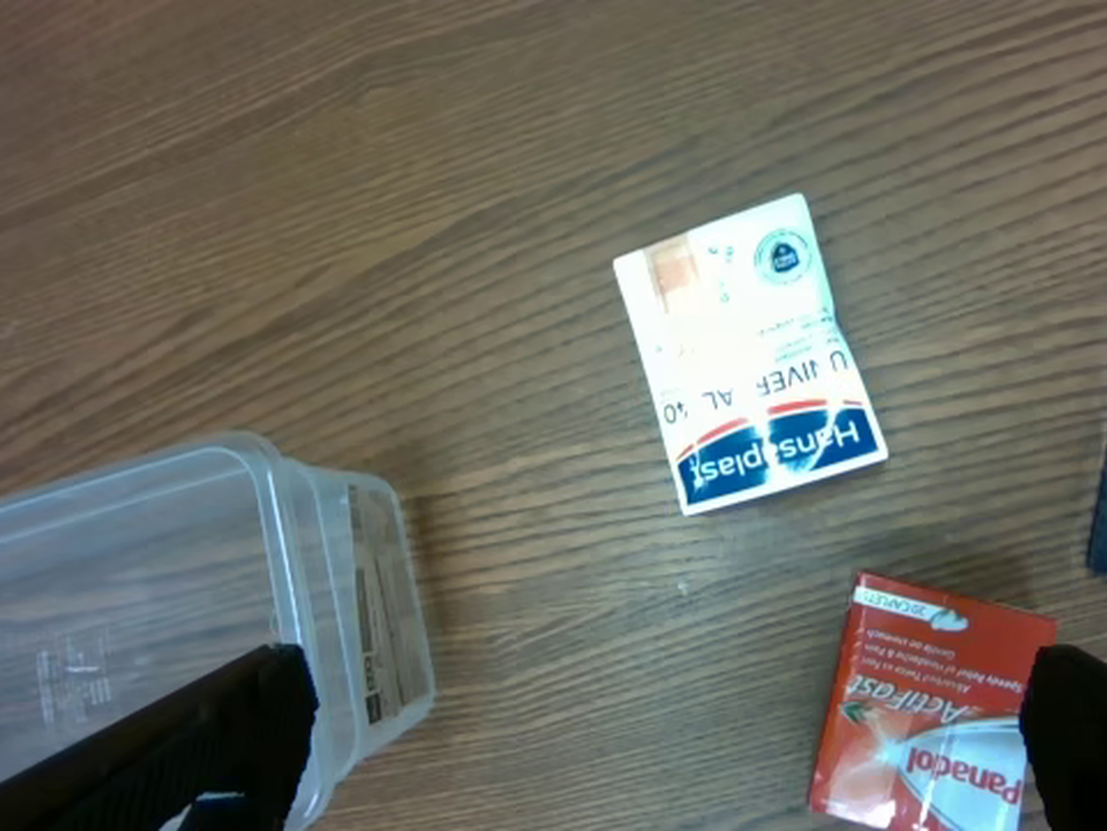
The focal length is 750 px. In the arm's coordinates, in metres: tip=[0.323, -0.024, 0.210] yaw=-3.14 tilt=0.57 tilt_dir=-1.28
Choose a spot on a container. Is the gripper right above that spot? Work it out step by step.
Container: pixel (211, 550)
Going straight down, the gripper lands at: (753, 556)
Error right in the image ≈ -0.263 m
Error up in the image ≈ -0.005 m
Image right, in the arm's axes = (cos(yaw), sin(yaw)) = (cos(-3.14), sin(-3.14)) = (-1.000, -0.002)
Image up, in the arm's axes = (-sin(yaw), cos(yaw)) = (0.002, -1.000)
Move = error right × image right + error up × image up = -0.263 × (-1.000, -0.002) + (-0.005) × (0.002, -1.000) = (0.263, 0.006) m
Goal = tip + move = (0.323, -0.024) + (0.263, 0.006) = (0.586, -0.018) m
Length of the move = √(0.263² + 0.006²) = 0.263 m
Lined up (within 0.02 m)? 0.263 ≥ 0.02, so no
